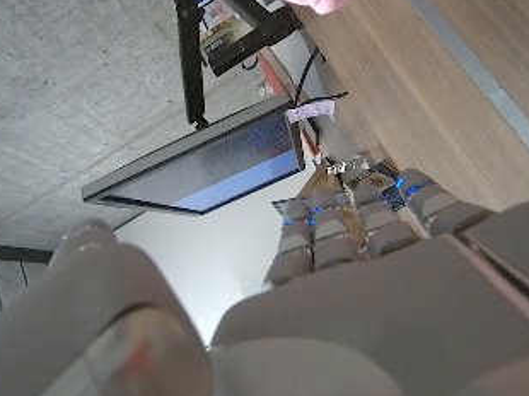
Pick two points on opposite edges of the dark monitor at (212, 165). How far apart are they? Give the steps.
Actual size ≈ 35.6 cm
Opposite edges: (126, 205), (297, 128)
Size in pixels = √((297 − 126)² + (205 − 128)²) = 188 px
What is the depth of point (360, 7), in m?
0.381
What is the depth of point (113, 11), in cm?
114.9
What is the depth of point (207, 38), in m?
1.038
